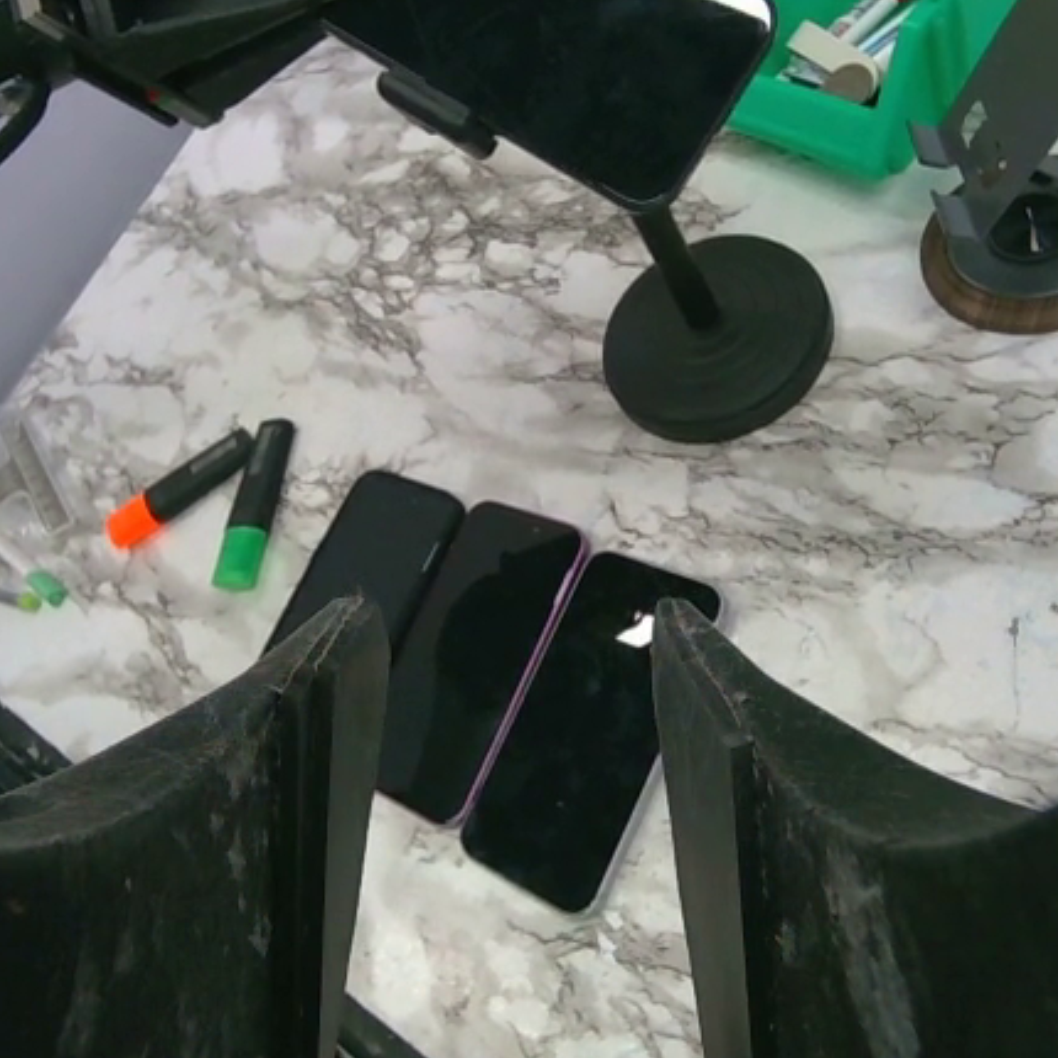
Using a camera frame where z increases straight out from the lens, is the z value of the phone smaller than that of the flat phones?
yes
Which side of the photo, top or bottom, should a crop start from so that the phone disappears before the flat phones?
top
If someone said the flat phones is farther from the camera than the phone, would they be wrong or right?
right
If pixels are streamed from the bottom row upward, does the flat phones arrive before the phone?
yes
